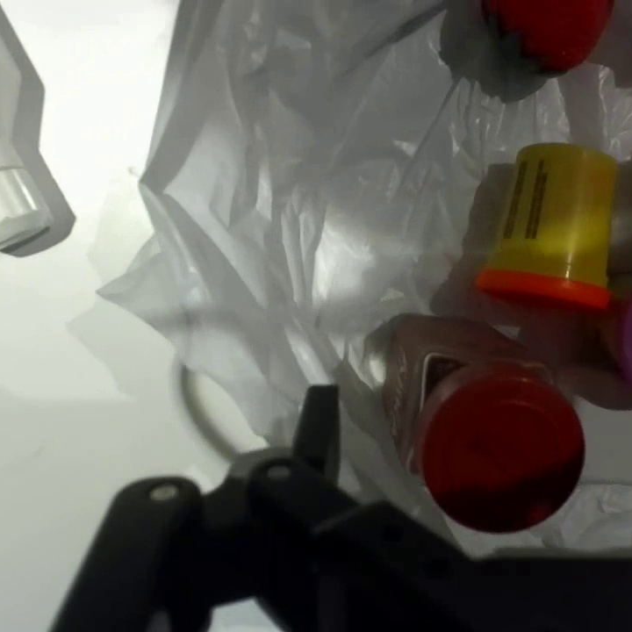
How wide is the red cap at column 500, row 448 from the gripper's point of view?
About 45 mm across.

